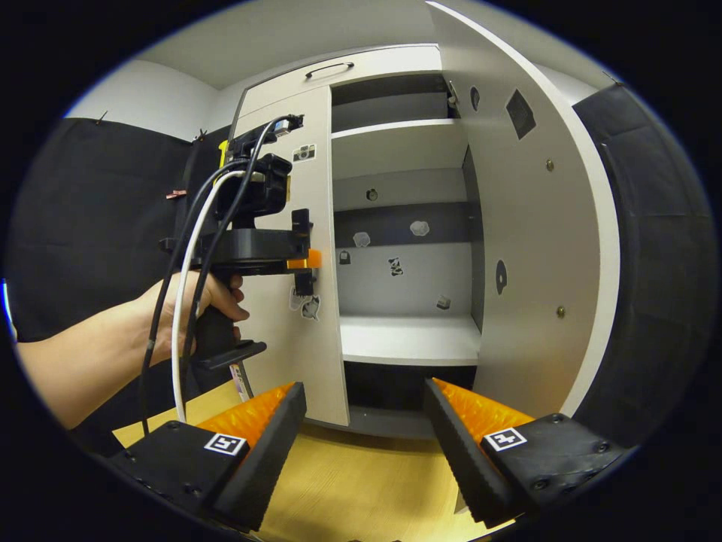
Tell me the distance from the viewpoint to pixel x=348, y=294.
686 mm.
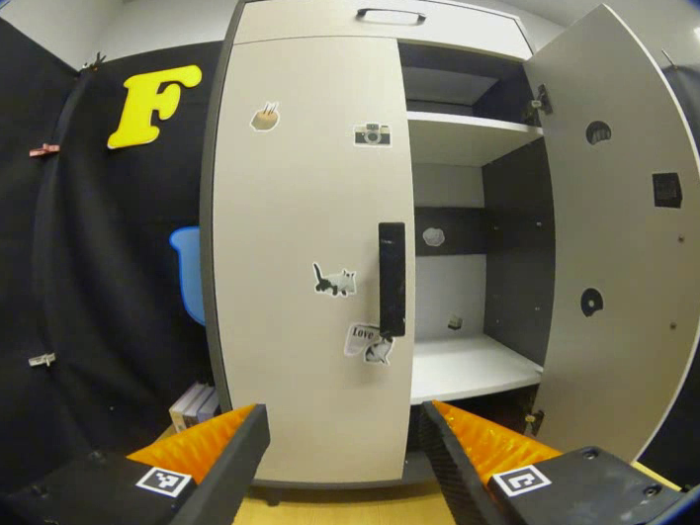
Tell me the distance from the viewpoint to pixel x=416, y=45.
381 mm.
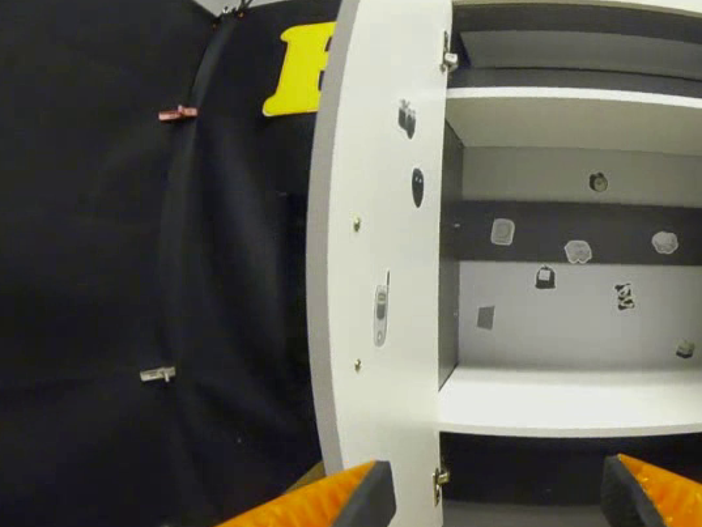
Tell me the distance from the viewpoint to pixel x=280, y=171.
894 mm.
